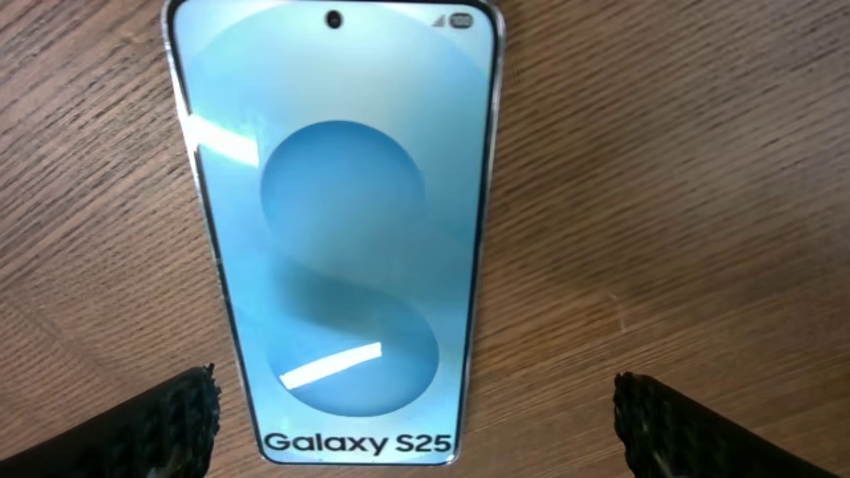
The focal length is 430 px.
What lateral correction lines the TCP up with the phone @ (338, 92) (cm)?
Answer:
1.8 cm left.
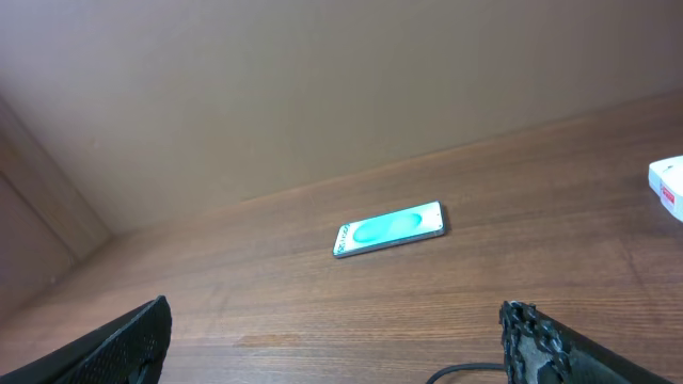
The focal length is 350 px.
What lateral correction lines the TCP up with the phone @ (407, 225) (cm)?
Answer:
8.5 cm right.
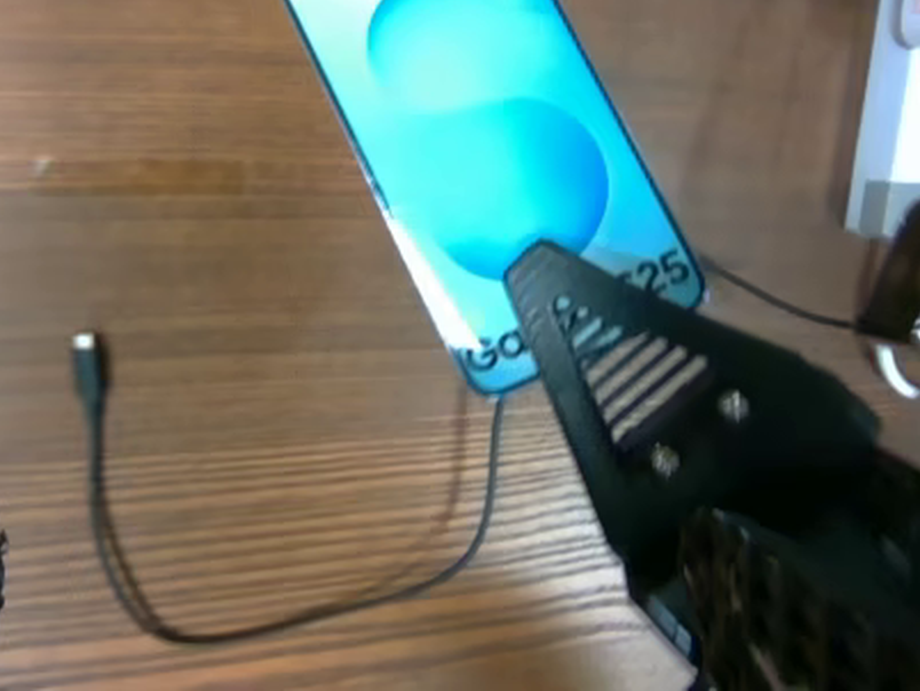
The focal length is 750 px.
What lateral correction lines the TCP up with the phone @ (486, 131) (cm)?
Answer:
3.5 cm right.
